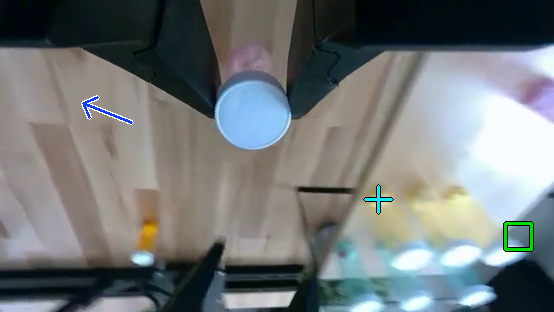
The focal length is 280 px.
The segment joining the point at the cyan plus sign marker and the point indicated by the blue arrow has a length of 33 cm.
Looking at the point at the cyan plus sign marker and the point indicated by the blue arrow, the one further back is the point indicated by the blue arrow.
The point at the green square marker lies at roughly 227 cm from the camera.
